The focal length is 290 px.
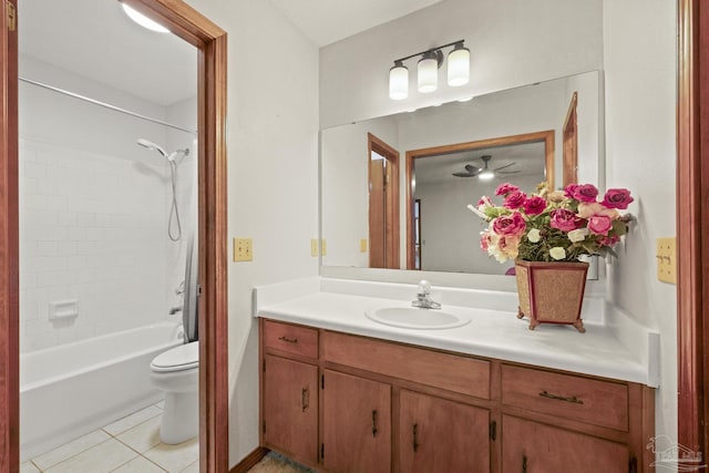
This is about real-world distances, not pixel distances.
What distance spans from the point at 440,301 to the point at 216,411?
1234 mm

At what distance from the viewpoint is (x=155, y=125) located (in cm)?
282

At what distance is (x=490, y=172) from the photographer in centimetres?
157

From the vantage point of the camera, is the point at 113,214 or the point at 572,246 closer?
the point at 572,246

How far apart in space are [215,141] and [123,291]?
6.81 ft

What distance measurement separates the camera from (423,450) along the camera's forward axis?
1132 mm

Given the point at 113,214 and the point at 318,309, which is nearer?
the point at 318,309

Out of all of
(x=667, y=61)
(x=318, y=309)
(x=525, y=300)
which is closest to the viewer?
(x=667, y=61)

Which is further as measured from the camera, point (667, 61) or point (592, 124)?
point (592, 124)

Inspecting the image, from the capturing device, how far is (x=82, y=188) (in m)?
2.38

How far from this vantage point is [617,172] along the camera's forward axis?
1158mm

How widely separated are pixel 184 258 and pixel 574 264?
2984 millimetres

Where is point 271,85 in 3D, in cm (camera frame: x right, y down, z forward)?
(-47, -86, 169)

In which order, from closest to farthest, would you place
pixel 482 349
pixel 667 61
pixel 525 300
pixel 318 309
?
1. pixel 667 61
2. pixel 482 349
3. pixel 525 300
4. pixel 318 309

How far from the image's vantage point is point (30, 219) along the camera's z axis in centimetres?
211

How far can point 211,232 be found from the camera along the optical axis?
1380 mm

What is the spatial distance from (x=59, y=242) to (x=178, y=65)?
1626 mm

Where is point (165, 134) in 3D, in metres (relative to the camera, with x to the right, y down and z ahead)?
(-1.85, -1.00, 2.88)

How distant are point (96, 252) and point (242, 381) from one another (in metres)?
1.93

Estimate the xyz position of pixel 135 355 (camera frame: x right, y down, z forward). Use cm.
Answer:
(-158, 86, 212)

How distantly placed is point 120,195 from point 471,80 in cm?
293

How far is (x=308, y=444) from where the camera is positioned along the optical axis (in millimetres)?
1400

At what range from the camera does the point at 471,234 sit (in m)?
1.62
